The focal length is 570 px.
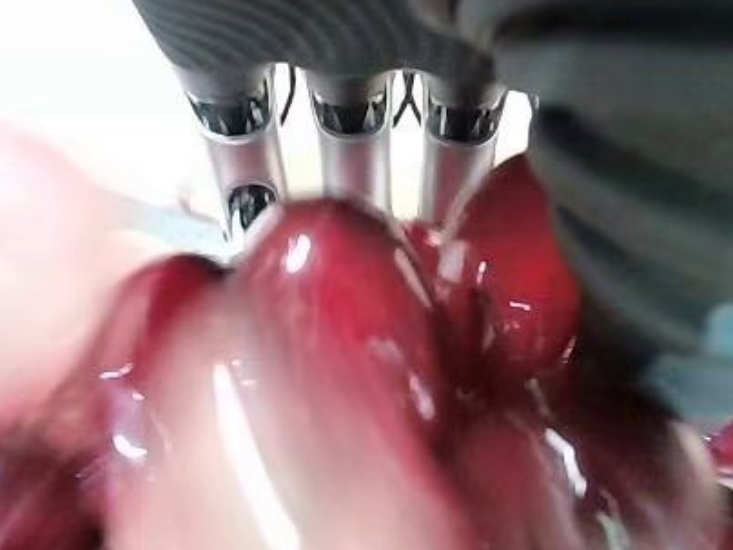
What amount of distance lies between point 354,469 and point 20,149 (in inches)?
3.72

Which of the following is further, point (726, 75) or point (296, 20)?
point (296, 20)

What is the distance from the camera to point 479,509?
0.074 metres

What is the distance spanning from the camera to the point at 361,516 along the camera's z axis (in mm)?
73

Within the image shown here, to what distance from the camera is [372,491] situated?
0.074 metres

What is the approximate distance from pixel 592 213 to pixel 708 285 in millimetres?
15

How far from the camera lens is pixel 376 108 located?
15.0 centimetres

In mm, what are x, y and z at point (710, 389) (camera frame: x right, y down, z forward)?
(44, 14, 69)

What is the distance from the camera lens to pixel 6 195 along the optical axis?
0.377ft

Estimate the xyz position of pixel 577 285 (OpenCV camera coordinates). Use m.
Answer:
(0.028, 0.001, 0.074)

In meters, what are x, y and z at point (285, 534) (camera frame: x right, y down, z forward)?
(-0.011, 0.034, 0.072)

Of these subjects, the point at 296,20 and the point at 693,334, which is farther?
the point at 296,20

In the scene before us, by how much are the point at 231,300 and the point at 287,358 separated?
0.012m

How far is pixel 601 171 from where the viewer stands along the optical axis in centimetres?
6.1

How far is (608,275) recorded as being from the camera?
6.7cm

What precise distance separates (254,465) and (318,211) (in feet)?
0.119

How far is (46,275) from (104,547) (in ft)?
0.157

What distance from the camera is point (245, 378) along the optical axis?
7.7 cm

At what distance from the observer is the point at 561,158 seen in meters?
0.065

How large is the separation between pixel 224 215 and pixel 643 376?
11.5 cm
